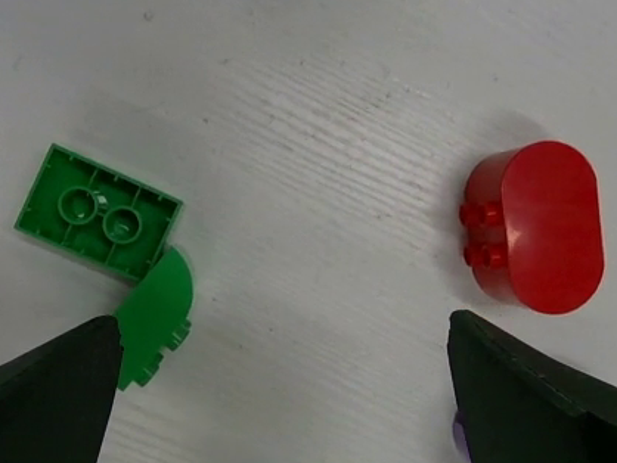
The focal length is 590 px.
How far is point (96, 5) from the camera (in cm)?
21.5
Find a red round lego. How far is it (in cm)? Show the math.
Pixel: (529, 213)
Endpoints: (522, 150), (540, 311)
Span in pixels = √((540 − 522)² + (311 − 150)²) = 162 px
Real span ≈ 5.9 cm
Depth = focal length × real span ÷ span in pixels = 590 × 5.9 ÷ 162 = 21.5 cm
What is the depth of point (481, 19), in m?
0.24
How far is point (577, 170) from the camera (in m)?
0.21
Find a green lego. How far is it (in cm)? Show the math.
Pixel: (83, 208)
Endpoints: (34, 186), (163, 244)
Span in pixels = √((163 − 34)² + (244 − 186)²) = 141 px
Real span ≈ 4.7 cm
Depth = focal length × real span ÷ span in pixels = 590 × 4.7 ÷ 141 = 19.7 cm
